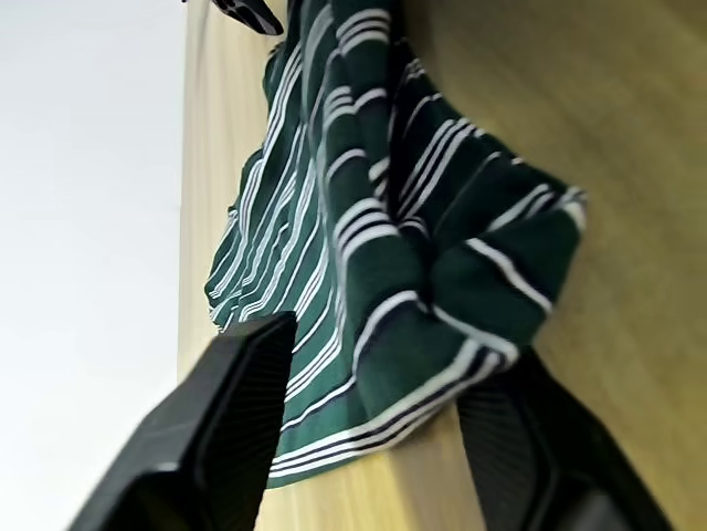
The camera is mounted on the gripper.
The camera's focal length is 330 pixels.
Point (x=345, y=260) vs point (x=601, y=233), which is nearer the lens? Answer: Point (x=601, y=233).
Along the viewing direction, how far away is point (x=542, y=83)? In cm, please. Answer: 8.2 cm.
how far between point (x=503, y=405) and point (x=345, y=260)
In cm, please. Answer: 5.9 cm.
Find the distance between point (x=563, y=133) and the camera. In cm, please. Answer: 7.7 cm.
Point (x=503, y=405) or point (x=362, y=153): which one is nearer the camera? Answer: Point (x=503, y=405).
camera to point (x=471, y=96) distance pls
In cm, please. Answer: 10.0 cm.
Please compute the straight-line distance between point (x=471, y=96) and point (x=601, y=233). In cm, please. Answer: 5.8 cm.
